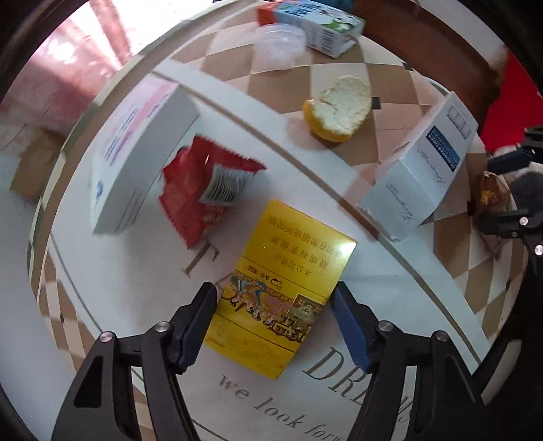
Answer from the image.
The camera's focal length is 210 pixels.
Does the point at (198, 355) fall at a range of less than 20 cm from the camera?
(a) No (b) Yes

(b) Yes

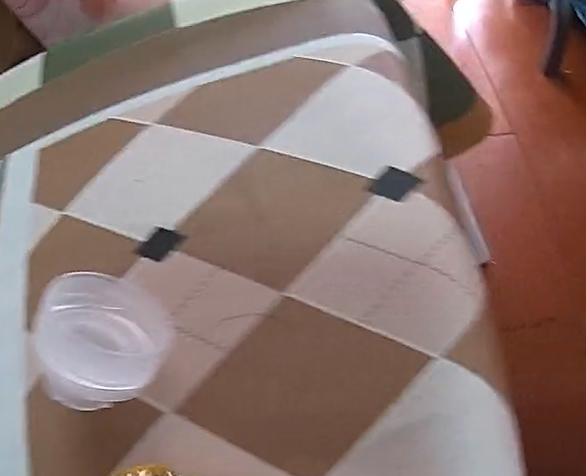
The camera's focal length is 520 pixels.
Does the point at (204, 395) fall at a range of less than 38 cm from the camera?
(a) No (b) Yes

(b) Yes

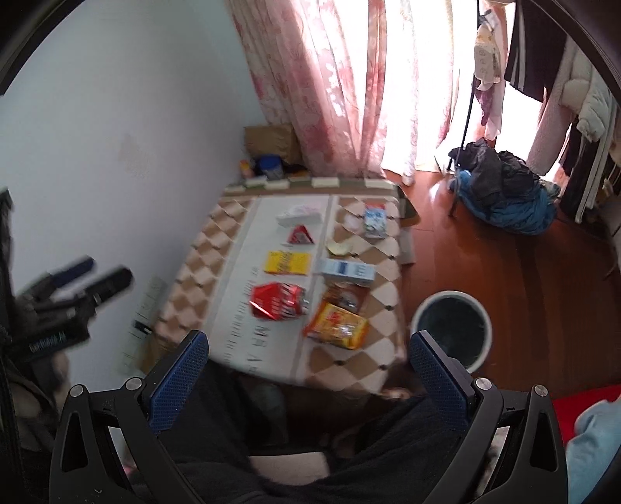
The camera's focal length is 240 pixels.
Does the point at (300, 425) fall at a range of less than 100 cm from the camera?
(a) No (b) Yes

(b) Yes

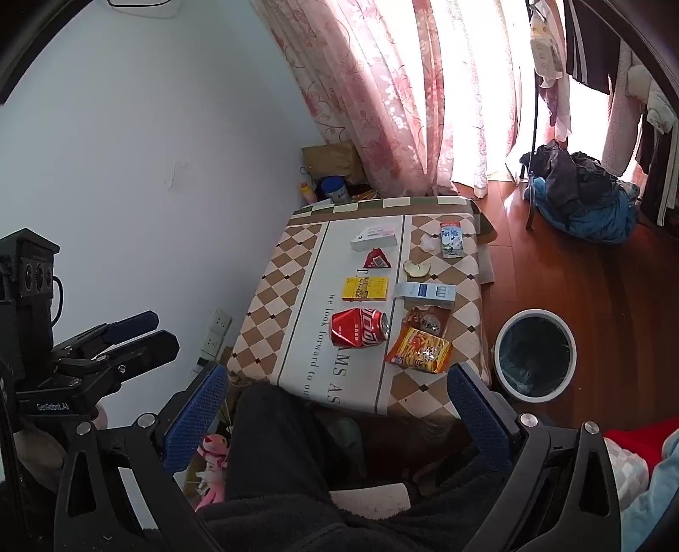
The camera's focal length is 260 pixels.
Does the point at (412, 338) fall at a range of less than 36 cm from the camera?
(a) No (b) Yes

(a) No

